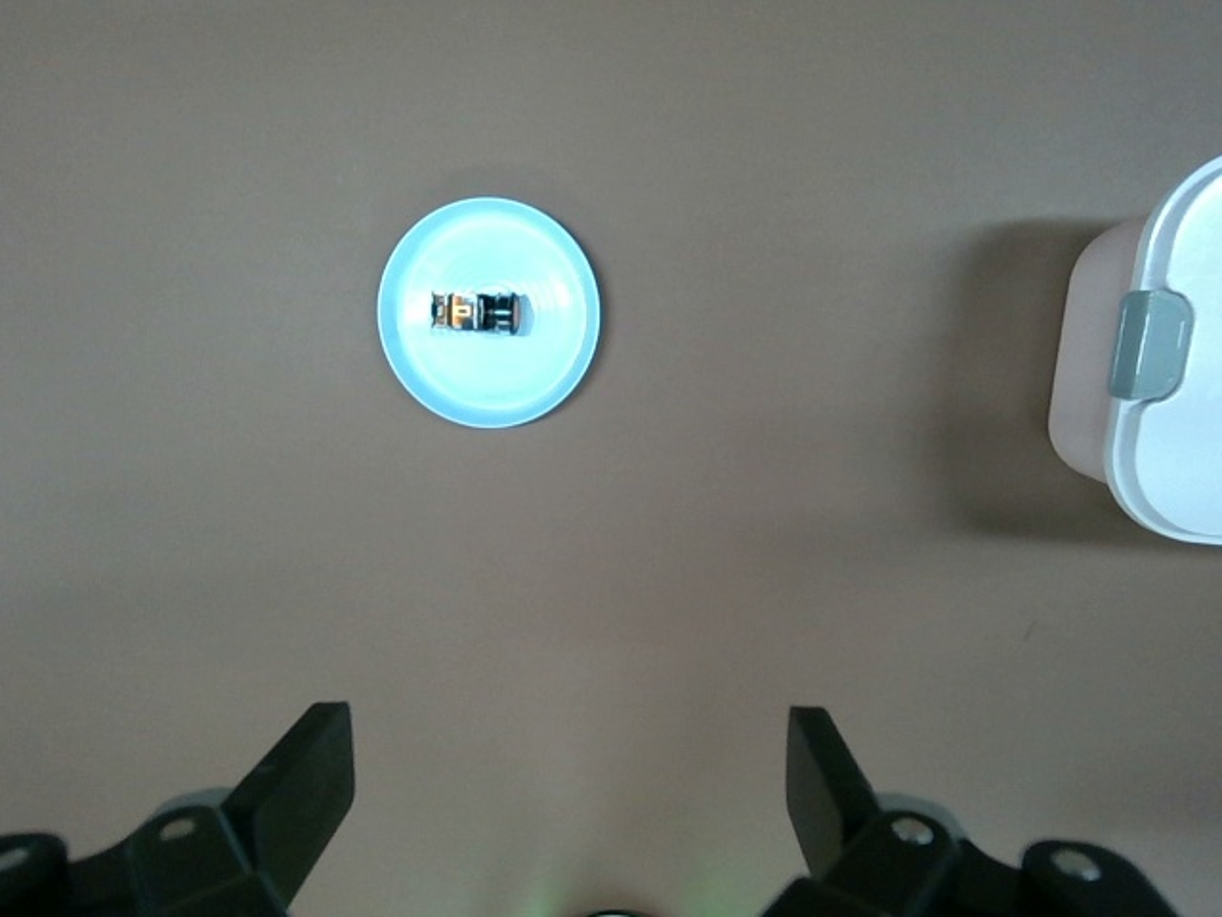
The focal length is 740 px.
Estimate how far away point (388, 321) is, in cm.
61.2
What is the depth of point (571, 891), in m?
0.70
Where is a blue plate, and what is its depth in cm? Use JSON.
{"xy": [482, 243], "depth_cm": 60.2}
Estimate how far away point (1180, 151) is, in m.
0.56
